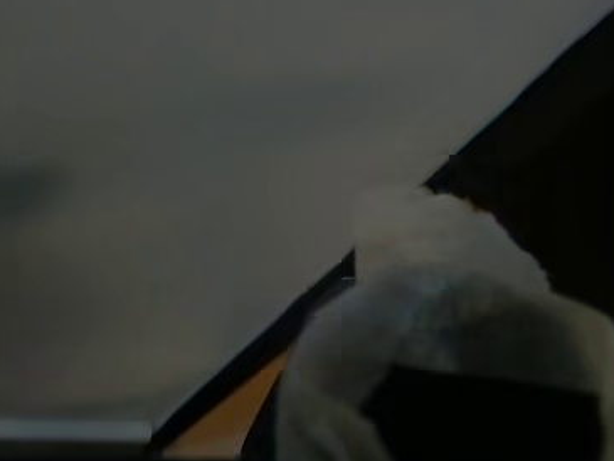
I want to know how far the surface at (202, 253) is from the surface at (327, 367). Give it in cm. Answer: 29.8 cm
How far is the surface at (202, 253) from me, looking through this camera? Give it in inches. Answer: 14.9 in
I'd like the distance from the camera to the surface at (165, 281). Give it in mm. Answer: 403 mm
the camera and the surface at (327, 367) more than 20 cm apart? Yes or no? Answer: No
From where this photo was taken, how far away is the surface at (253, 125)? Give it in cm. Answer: 28.6 cm
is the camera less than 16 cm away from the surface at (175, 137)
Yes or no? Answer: No
